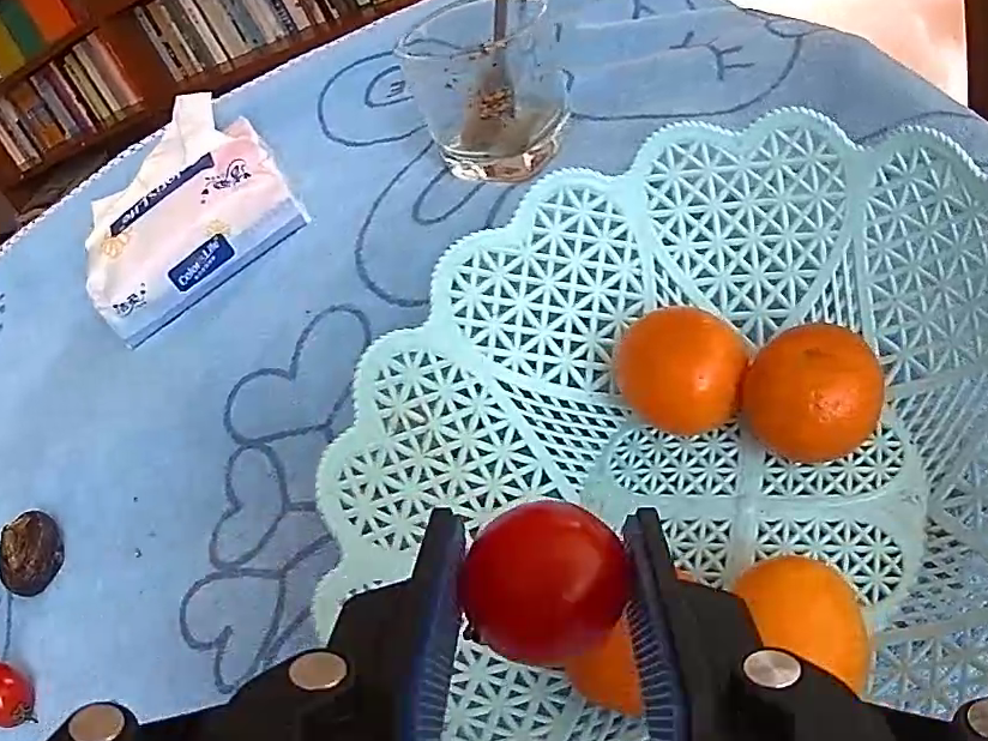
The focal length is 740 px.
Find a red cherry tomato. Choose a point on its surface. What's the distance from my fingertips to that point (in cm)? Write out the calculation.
Where the fingertips would meet: pixel (543, 551), depth ≈ 12.9 cm
Red cherry tomato: pixel (548, 577), depth ≈ 10.5 cm
Forward = object depth - fingertip depth = 10.5 - 12.9 = -2.4 cm
Right of the fingertips ≈ 0.1 cm
Down from the fingertips ≈ -0.3 cm
Straight-line distance = √(forward² + right² + down²) = √((-2.4)² + 0.1² + (-0.3)²) = 2.4 cm
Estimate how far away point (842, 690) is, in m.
0.069
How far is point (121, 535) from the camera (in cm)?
28.0
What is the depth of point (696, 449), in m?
0.217
